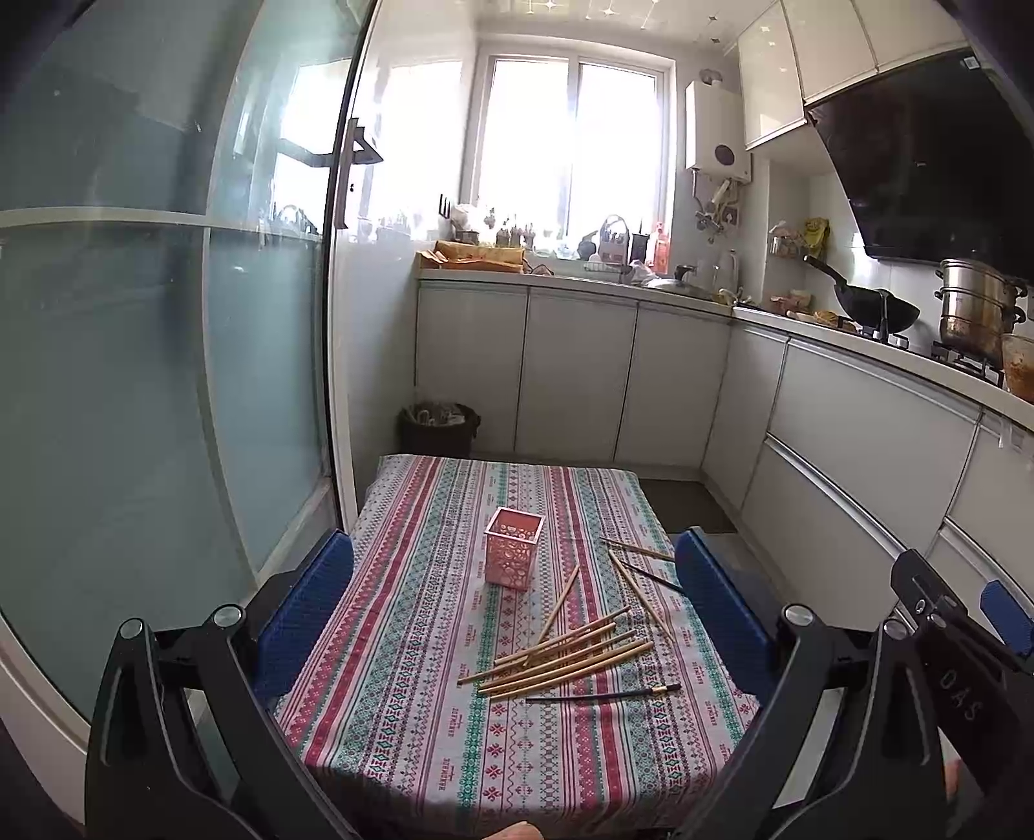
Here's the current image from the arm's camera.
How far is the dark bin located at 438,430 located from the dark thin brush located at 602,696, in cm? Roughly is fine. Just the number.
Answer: 99
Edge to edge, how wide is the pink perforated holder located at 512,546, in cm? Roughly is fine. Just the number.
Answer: 8
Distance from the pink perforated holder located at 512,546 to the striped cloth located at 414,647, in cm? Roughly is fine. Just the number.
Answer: 20
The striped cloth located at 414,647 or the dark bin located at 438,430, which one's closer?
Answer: striped cloth
